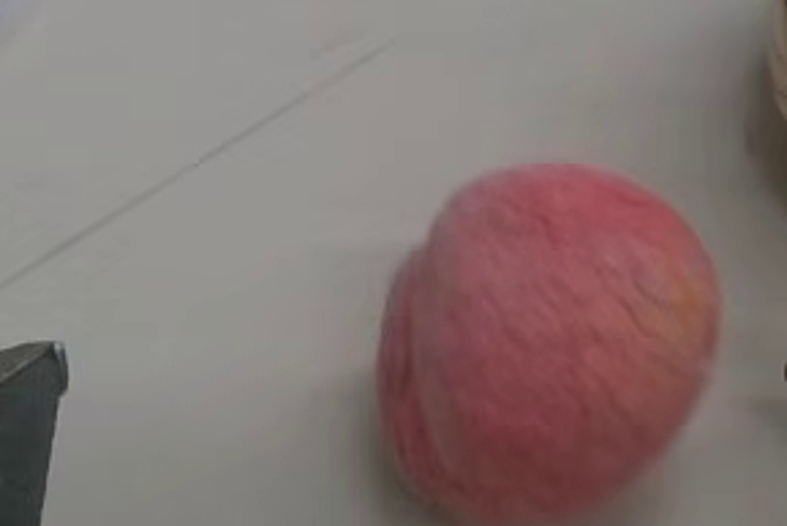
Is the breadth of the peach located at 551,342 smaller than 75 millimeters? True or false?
True
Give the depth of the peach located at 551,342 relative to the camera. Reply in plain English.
172 millimeters from the camera.
